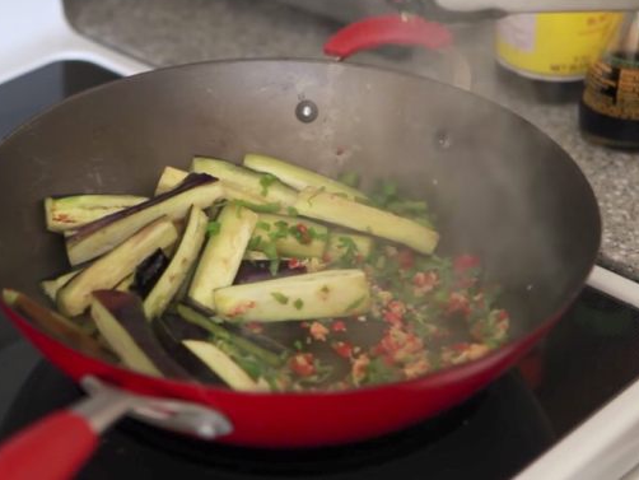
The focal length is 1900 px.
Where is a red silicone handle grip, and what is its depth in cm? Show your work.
Location: (387, 35)
Edge pixels: (326, 42), (448, 29)
Apparent size = √((448 − 326)² + (42 − 29)²) = 123 px
Actual size ≈ 7.2 cm
Distance = focal length × actual size ÷ apparent size = 1900 × 7.2 ÷ 123 = 111.2 cm
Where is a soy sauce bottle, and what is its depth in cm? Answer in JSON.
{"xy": [635, 65], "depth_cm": 114.2}
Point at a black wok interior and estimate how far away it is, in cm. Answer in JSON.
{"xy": [350, 131], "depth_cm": 112.9}
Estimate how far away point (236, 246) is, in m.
1.041
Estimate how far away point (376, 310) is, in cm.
102.7
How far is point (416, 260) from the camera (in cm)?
107.0
